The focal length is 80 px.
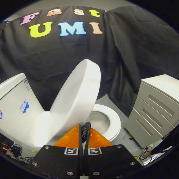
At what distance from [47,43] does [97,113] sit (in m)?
1.055

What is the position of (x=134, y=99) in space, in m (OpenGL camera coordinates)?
(0.666, -0.175, -1.042)

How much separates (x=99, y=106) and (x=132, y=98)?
786 millimetres

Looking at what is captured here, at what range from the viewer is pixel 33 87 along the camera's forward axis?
89.6 cm

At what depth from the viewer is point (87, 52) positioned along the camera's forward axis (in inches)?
39.79

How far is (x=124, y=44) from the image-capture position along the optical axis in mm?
864

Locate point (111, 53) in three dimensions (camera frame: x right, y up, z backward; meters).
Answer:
(0.353, 0.646, -1.089)

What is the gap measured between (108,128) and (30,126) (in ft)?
1.346

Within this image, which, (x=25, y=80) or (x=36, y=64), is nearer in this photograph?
(x=25, y=80)

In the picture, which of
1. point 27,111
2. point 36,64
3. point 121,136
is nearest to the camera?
point 27,111

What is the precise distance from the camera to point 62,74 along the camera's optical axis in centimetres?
100.8

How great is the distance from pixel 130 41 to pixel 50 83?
126.6 centimetres

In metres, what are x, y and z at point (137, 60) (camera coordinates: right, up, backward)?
(0.607, 0.415, -0.816)

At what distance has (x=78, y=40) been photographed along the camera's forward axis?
2.908 ft

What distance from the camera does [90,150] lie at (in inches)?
2.46

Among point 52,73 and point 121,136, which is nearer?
point 121,136

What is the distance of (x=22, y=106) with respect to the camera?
284mm

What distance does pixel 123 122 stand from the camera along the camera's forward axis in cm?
85.5

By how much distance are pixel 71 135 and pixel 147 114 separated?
0.516 metres

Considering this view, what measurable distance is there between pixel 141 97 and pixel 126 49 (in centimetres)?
81.7

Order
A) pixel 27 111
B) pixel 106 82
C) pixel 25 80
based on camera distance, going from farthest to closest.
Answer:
pixel 106 82, pixel 25 80, pixel 27 111

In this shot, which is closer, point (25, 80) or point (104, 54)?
point (25, 80)

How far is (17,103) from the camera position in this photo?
255 millimetres
